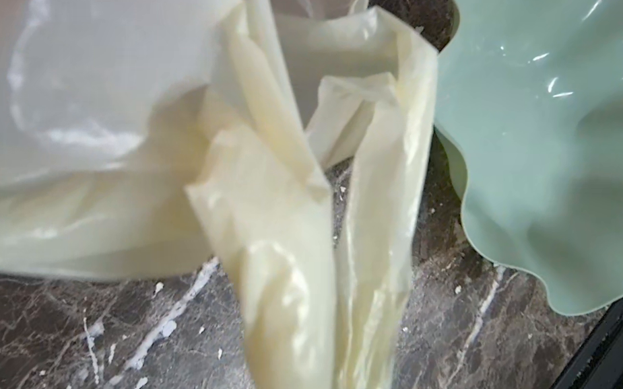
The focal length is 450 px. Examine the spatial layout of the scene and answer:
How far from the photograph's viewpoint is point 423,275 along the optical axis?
31.0cm

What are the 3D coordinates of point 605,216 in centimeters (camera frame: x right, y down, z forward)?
(20.9, 1.3, 33.5)

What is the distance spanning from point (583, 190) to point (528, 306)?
9.3cm

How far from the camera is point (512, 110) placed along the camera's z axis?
0.343m

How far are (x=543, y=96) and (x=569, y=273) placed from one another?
0.132 metres

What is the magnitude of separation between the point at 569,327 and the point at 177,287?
291 mm

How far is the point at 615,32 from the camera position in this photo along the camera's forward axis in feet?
1.086

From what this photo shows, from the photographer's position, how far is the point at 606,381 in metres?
0.371

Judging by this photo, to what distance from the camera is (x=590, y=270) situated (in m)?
0.305

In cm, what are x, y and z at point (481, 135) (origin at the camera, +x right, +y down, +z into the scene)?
(12.3, -4.2, 33.0)

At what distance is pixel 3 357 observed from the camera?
215mm

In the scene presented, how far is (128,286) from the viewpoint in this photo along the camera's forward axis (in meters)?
0.238

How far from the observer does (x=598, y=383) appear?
36.7 cm

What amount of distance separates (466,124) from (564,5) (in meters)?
0.111

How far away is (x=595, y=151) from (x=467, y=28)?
142 mm

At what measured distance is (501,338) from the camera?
1.091ft

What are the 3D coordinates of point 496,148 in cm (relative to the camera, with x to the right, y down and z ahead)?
(13.4, -3.3, 33.4)
